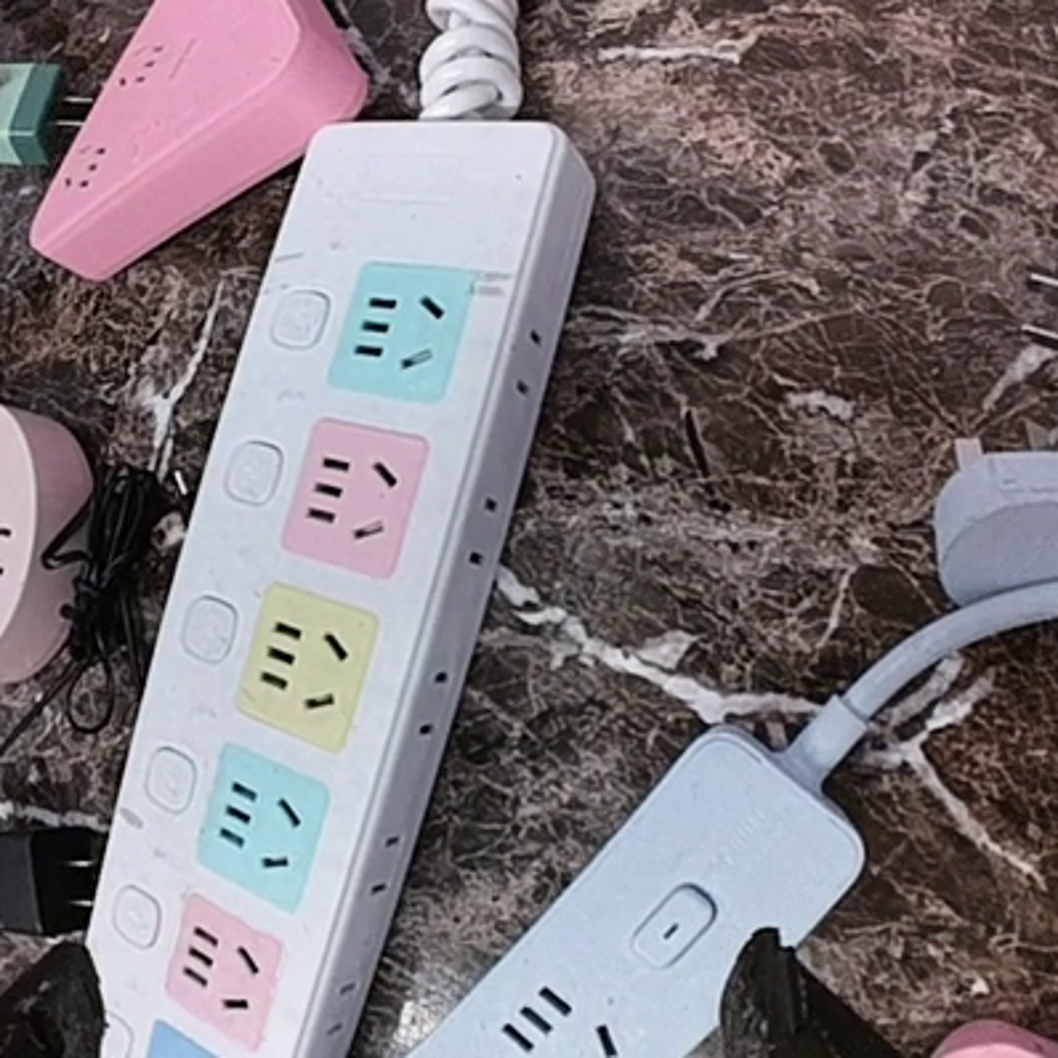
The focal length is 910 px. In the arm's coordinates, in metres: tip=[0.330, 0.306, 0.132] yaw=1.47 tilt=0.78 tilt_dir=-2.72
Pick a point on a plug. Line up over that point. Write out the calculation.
Plug: pixel (3, 115)
Spot straight below the gripper: (611, 873)
Offset right in the picture ≈ -0.228 m
Offset up in the picture ≈ 0.268 m
Picture right, in the arm's axes = (cos(yaw), sin(yaw)) = (cos(1.47), sin(1.47)) = (0.101, 0.995)
Picture up, in the arm's axes = (-sin(yaw), cos(yaw)) = (-0.995, 0.101)
Move = offset right × picture right + offset up × picture up = -0.228 × (0.101, 0.995) + 0.268 × (-0.995, 0.101) = (-0.290, -0.200) m
Goal = tip + move = (0.330, 0.306) + (-0.290, -0.200) = (0.040, 0.106) m
Distance to move = √((-0.290)² + (-0.200)²) = 0.352 m
Lined up to begin with (within 0.02 m)? 0.352 ≥ 0.02, so no
